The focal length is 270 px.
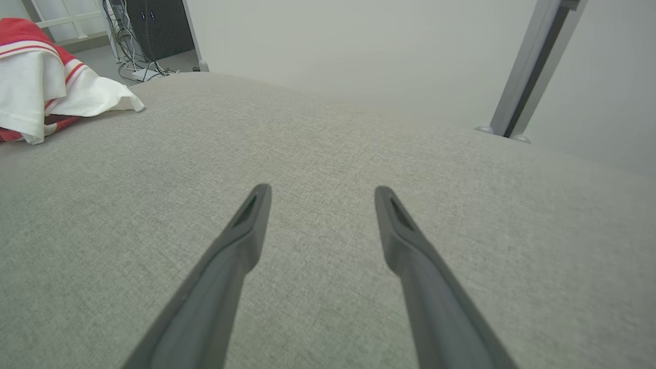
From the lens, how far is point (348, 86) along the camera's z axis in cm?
69.7

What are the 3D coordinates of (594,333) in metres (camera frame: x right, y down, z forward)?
(0.140, 0.078, 0.132)

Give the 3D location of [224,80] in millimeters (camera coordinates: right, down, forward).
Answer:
(-186, -188, 468)

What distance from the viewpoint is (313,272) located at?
162 millimetres

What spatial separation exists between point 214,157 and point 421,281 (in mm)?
238

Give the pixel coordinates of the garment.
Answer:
[15, 90]

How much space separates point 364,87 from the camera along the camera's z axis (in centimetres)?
67.2

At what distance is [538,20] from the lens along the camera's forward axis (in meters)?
0.427

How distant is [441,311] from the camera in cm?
6.2

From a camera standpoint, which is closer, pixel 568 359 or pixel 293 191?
pixel 568 359

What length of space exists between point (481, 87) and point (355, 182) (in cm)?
45.9

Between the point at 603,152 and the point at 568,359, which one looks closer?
the point at 568,359

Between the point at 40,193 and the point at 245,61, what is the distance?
787 mm

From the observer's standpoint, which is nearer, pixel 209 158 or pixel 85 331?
pixel 85 331

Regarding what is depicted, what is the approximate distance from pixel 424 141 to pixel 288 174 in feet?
0.489

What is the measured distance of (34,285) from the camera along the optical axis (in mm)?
157

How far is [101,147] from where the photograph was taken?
0.275m

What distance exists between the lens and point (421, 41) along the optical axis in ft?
1.776
